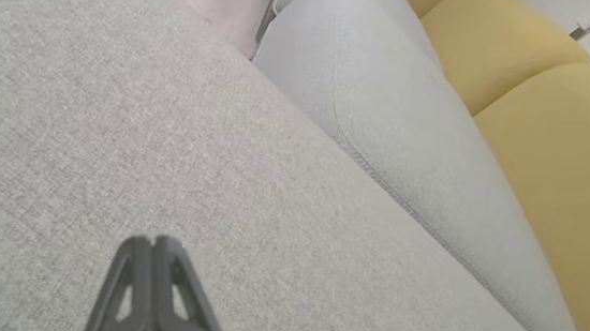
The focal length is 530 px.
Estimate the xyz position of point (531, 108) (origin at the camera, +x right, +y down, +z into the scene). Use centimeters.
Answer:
(58.4, -14.0, 155.4)

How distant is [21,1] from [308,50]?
0.766 m

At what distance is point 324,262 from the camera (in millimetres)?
272

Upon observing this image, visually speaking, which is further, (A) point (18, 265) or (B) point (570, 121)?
(B) point (570, 121)

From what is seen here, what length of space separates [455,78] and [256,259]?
6.019 ft

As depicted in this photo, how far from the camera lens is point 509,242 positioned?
0.807 m

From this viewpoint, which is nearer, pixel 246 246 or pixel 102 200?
pixel 102 200

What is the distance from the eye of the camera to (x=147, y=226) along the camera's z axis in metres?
0.188

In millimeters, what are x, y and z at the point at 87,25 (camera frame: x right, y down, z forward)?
(-99, -70, 247)

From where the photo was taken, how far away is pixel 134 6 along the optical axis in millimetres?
306

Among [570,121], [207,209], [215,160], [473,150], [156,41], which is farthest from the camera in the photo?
[570,121]

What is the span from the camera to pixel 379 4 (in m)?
1.600

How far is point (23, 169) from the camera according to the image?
0.159 m

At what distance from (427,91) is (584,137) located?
1.527 feet

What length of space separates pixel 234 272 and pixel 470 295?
0.888 feet

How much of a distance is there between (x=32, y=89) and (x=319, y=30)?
3.045 ft

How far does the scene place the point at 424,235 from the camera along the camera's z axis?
454 mm

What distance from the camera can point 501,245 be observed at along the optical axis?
776mm

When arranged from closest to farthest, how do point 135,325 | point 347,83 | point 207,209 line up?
point 135,325
point 207,209
point 347,83

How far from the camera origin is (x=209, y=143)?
0.262 meters

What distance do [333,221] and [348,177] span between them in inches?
3.33

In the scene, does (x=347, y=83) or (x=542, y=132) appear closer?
(x=347, y=83)

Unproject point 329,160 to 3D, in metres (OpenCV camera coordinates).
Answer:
(0.023, -0.003, 0.391)
